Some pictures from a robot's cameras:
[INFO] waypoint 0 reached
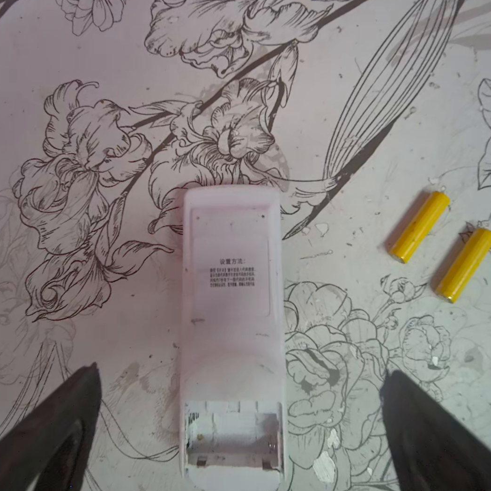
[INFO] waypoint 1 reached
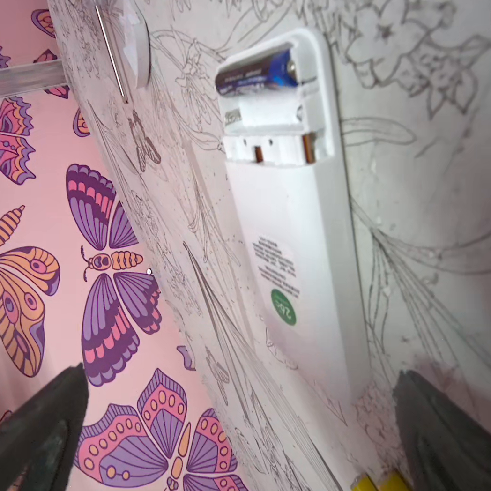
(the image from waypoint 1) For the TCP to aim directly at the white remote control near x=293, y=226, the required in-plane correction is 1.9 centimetres to the right and 3.5 centimetres up.
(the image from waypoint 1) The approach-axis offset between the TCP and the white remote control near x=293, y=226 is 3.1 centimetres.
